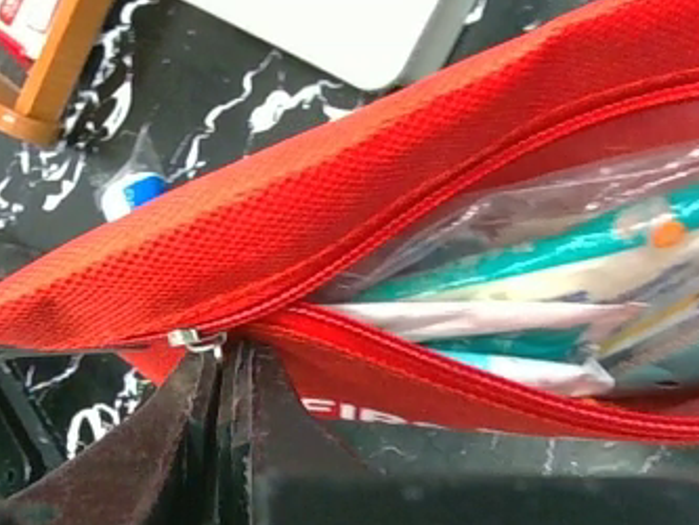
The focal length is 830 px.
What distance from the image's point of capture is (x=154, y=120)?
365mm

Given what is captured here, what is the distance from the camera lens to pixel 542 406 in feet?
0.45

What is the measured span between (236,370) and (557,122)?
0.06 meters

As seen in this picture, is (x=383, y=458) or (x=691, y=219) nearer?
(x=691, y=219)

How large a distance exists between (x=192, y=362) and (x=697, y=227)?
86mm

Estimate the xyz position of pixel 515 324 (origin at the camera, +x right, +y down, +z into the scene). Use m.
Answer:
(0.027, 0.010, 0.140)

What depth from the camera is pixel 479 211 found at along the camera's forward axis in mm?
139

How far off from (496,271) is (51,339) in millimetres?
73

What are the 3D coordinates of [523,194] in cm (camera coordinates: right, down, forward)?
(2.8, -1.1, 13.9)

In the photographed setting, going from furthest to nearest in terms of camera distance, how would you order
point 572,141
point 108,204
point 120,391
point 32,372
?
point 32,372 > point 120,391 > point 108,204 > point 572,141

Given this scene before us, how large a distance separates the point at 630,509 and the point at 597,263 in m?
0.11

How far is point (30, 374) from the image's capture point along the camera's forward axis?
392mm

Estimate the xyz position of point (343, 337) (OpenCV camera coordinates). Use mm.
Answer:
(-1, 11, 128)

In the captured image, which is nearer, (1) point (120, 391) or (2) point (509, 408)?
(2) point (509, 408)

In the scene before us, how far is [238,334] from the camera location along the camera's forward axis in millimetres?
130

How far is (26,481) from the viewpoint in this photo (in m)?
0.38

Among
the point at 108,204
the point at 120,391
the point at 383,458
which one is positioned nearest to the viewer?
the point at 383,458

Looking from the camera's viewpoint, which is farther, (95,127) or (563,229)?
(95,127)

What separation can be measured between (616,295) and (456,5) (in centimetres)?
16.3

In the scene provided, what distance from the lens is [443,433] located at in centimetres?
28.3

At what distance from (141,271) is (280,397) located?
0.03m

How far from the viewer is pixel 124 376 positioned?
360mm

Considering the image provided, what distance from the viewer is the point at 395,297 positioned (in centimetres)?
14.0
